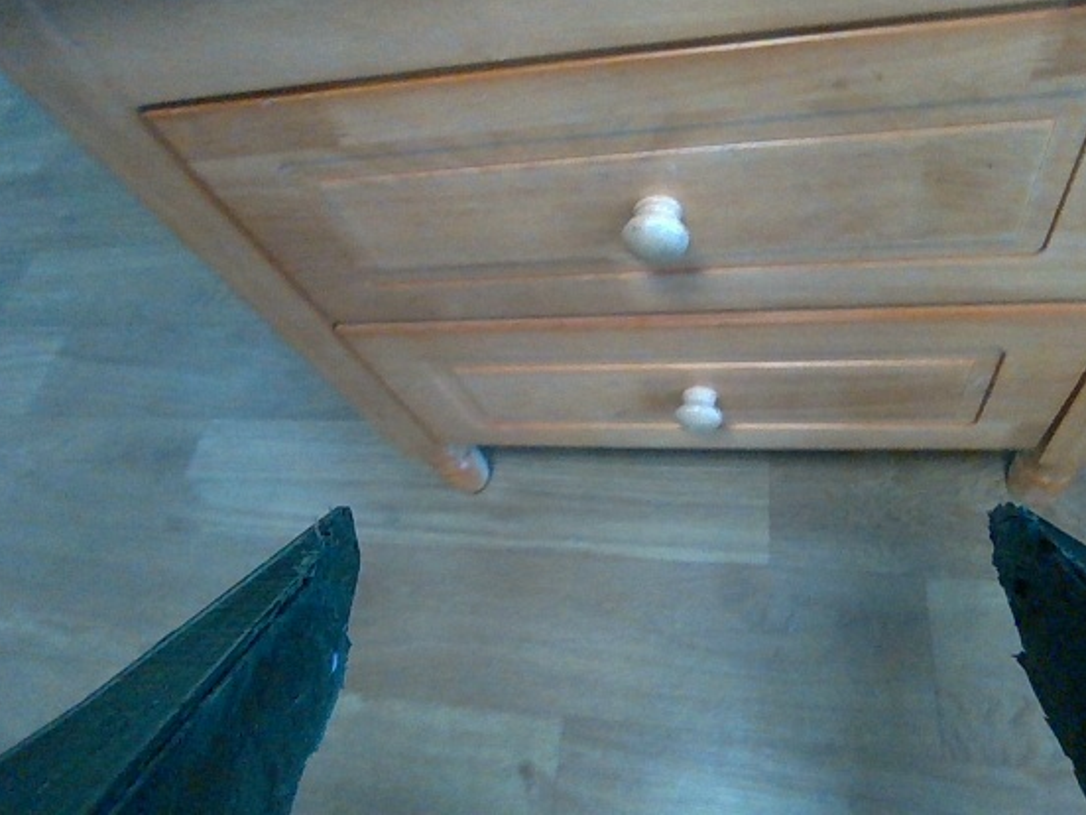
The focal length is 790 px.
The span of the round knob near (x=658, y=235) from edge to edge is 0.9 inches.
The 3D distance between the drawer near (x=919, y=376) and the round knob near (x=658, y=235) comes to 7.0 inches.
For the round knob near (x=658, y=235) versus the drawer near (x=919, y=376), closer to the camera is the round knob.
